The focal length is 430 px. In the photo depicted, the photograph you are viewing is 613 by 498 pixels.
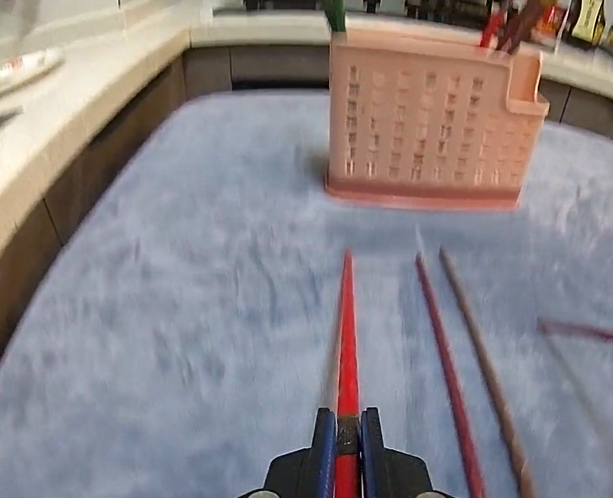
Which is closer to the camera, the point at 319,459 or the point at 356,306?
the point at 319,459

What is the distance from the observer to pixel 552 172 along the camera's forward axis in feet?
1.409

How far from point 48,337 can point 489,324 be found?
12.16 inches

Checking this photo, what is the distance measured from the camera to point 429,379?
0.768 feet

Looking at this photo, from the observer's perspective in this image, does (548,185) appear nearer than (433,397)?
No

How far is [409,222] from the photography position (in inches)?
13.63

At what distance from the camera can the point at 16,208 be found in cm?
30.4

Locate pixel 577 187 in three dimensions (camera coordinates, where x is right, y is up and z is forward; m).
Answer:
(0.303, 0.080, 0.409)

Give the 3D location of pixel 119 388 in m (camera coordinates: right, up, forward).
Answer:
(-0.116, -0.080, 0.230)

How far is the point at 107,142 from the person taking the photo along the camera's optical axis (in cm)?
48.6

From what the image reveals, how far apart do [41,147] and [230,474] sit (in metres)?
0.330

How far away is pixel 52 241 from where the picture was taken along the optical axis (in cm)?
38.9

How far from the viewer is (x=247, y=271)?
0.999 ft

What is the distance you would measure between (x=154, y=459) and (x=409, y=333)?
6.80 inches

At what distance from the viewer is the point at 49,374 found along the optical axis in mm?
235

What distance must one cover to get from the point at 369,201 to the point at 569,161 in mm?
303

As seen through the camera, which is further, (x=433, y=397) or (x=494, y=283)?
(x=494, y=283)
